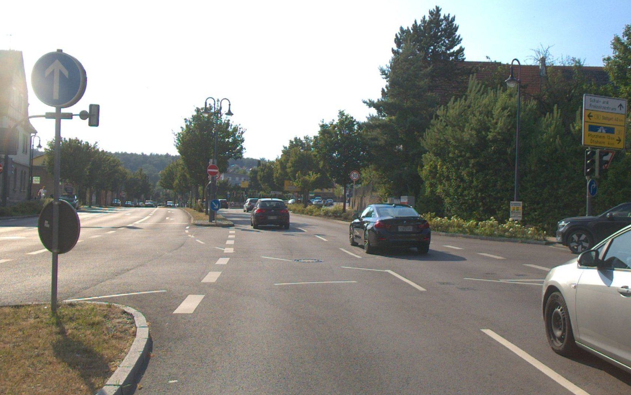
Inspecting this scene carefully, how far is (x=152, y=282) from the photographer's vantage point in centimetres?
1058

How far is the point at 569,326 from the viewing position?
595cm

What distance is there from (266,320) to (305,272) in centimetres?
472

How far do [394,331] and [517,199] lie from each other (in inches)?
739

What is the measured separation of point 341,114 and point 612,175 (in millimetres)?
22010

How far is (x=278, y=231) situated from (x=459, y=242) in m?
8.61

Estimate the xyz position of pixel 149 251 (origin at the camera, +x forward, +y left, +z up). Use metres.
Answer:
(16.56, 4.56, -1.40)

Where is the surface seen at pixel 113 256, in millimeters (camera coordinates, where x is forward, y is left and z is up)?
(15279, 5111, -1403)

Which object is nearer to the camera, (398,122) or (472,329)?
(472,329)

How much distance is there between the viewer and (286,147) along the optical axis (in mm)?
77668

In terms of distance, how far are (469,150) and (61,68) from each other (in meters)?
24.6

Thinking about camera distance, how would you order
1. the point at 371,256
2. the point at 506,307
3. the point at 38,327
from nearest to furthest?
the point at 38,327, the point at 506,307, the point at 371,256

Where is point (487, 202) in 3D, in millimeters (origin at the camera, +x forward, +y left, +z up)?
(28912, -8281, -215)

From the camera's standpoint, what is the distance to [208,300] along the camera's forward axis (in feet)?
29.2

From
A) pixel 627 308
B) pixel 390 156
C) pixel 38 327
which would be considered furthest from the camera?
pixel 390 156

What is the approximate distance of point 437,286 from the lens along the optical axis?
1055 cm

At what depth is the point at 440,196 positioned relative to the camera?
32.8 meters

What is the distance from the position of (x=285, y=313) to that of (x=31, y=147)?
5313 centimetres

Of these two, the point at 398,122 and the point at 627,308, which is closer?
the point at 627,308

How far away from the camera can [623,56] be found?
38.5 m

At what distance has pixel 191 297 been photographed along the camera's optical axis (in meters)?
9.07

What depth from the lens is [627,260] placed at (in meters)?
4.99

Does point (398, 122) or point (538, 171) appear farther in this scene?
point (398, 122)
